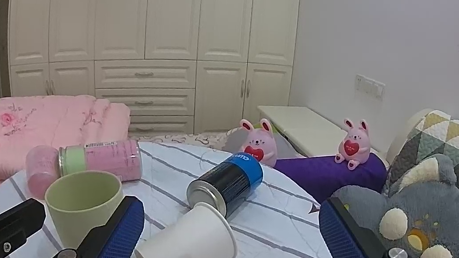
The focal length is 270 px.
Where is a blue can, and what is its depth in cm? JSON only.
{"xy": [228, 183], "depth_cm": 35.6}
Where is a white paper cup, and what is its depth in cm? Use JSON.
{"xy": [199, 243], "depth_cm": 24.8}
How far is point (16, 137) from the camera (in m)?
0.850
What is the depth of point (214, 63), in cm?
205.2
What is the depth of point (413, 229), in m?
0.568
